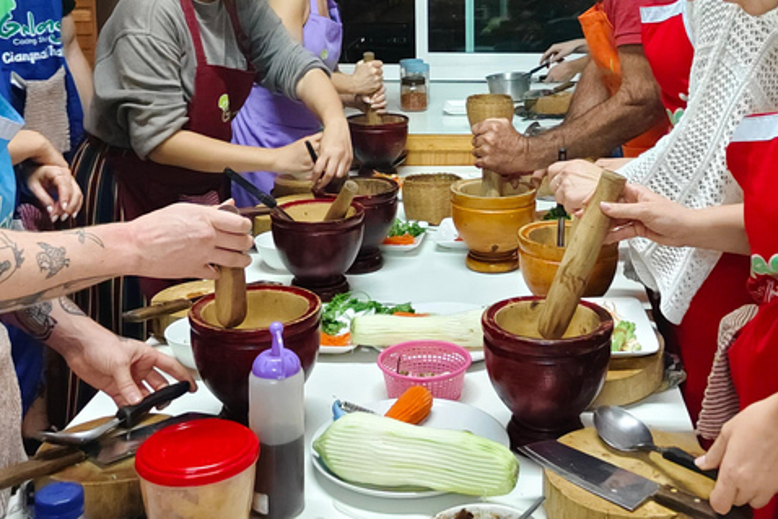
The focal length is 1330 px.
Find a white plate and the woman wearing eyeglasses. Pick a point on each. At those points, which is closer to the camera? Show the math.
White plate: at (433, 420), depth ≈ 150.0 cm
Woman wearing eyeglasses: at (197, 69), depth ≈ 267.6 cm
Depths: 150.0 < 267.6
Closer: white plate
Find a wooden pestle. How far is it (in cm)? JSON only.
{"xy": [578, 261], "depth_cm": 148.1}
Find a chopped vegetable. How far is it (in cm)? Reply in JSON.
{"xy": [415, 456], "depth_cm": 136.8}
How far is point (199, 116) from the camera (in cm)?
268.9
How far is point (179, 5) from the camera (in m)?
2.645
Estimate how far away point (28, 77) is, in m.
2.703
